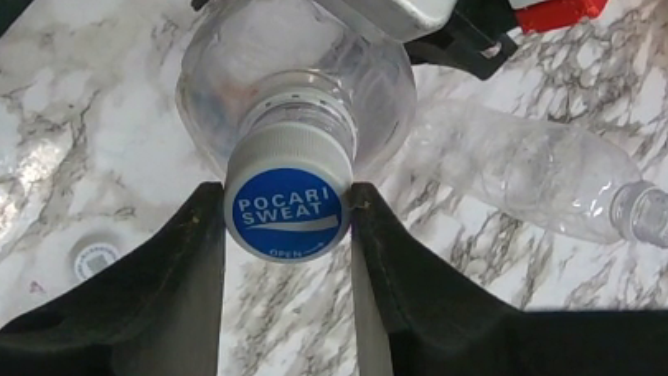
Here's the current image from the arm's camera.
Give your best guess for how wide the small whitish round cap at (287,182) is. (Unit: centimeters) 2.6 centimeters
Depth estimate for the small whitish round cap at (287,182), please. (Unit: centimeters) 13.7 centimeters
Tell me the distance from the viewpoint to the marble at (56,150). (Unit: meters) 0.387 meters
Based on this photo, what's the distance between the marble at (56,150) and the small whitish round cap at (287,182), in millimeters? 291 millimeters
